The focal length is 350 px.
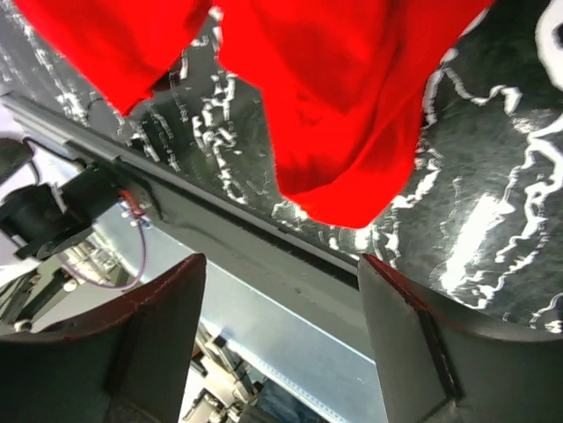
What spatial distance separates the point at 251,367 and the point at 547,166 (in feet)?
3.190

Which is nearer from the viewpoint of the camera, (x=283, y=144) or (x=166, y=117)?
(x=283, y=144)

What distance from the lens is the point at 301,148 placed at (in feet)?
0.640

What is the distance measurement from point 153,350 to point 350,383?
1.501 feet

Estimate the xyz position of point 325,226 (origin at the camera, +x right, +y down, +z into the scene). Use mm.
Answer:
(32, 9, 277)

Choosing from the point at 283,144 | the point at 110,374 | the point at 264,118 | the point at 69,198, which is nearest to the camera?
the point at 110,374

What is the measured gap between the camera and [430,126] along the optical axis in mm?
168

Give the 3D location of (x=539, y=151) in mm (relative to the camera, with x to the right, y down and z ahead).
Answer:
(109, -28, 146)

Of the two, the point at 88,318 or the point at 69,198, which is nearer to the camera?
the point at 88,318

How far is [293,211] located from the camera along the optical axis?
289 millimetres

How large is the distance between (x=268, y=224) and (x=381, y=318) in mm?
222

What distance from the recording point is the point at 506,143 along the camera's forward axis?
15.2 cm

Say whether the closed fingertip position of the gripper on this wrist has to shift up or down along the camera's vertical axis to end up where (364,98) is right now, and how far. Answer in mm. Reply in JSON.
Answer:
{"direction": "up", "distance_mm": 66}

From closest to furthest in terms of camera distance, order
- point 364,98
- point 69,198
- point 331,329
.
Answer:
1. point 364,98
2. point 331,329
3. point 69,198

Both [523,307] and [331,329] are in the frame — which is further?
[331,329]

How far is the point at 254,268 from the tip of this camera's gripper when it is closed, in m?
0.270

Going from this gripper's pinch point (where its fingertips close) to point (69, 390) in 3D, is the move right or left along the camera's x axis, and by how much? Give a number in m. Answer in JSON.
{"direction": "left", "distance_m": 0.035}

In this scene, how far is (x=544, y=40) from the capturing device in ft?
0.400

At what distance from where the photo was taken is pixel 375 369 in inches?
15.59

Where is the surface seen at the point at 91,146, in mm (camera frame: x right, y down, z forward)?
(-277, -98, 490)

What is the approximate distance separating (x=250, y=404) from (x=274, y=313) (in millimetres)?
713

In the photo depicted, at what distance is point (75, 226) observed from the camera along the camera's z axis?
443mm

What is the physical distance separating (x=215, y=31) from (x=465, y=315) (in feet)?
0.678

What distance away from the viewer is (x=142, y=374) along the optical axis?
84 mm

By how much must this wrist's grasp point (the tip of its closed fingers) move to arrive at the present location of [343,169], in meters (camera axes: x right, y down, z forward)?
(0.032, -0.043, 0.028)

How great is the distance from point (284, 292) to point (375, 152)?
276 mm

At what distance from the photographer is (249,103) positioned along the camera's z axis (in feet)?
0.769
